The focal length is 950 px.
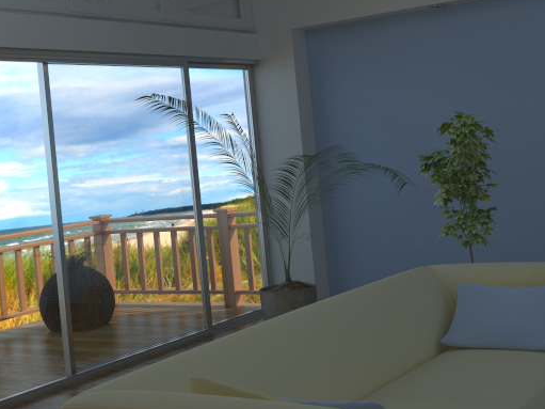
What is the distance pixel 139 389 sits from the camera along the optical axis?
2816 millimetres

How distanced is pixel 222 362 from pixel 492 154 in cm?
407

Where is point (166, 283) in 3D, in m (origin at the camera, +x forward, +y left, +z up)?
(6.52, 0.72, -0.53)

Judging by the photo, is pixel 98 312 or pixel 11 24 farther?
pixel 98 312

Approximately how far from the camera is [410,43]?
6949mm

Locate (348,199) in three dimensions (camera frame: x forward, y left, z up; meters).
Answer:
(7.38, -0.59, 0.04)

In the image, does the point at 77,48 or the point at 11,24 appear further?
the point at 77,48

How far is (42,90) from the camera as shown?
5663mm

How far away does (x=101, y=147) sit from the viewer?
19.9 feet

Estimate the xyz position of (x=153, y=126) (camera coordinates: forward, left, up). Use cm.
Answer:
(647, 82, 53)

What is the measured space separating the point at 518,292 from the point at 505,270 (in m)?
0.26

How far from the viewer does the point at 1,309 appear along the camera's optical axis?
5368 mm

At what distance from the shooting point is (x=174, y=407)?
2513mm

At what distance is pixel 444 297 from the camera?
14.3ft

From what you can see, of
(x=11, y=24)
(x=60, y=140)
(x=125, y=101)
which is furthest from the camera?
(x=125, y=101)

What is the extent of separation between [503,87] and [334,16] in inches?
54.7

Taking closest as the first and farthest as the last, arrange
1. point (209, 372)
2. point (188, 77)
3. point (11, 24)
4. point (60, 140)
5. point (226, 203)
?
point (209, 372) < point (11, 24) < point (60, 140) < point (188, 77) < point (226, 203)

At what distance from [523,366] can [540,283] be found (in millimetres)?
566

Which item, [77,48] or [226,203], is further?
[226,203]

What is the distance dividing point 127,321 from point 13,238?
1.08m

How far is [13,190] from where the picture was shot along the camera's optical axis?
5463 millimetres

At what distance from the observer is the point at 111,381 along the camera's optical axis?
2839mm

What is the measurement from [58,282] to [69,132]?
909 millimetres
